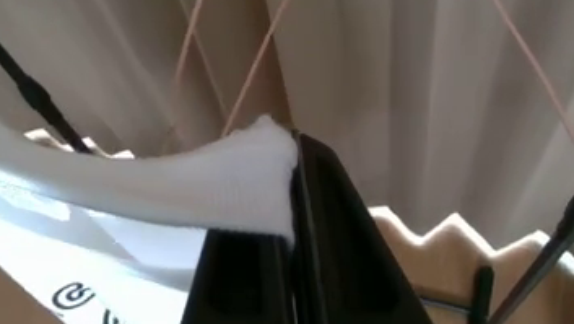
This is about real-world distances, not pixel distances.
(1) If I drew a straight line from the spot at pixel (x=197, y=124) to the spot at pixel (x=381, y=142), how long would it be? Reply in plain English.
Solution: Straight-line distance, the spot at pixel (x=197, y=124) to the spot at pixel (x=381, y=142): 1.4 ft.
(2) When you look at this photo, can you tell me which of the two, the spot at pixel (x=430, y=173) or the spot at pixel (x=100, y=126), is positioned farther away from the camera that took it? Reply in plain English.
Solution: Depth comparison of the spot at pixel (x=430, y=173) and the spot at pixel (x=100, y=126): the farther is the spot at pixel (x=100, y=126).
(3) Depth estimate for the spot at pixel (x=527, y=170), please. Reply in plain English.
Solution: In this image, the depth of the spot at pixel (x=527, y=170) is roughly 3.2 ft.
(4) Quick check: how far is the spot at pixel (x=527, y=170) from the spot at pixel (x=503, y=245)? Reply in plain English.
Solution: From the spot at pixel (x=527, y=170) to the spot at pixel (x=503, y=245) it is 1.2 ft.
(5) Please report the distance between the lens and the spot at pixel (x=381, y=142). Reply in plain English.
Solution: The spot at pixel (x=381, y=142) has a depth from the camera of 3.7 ft.
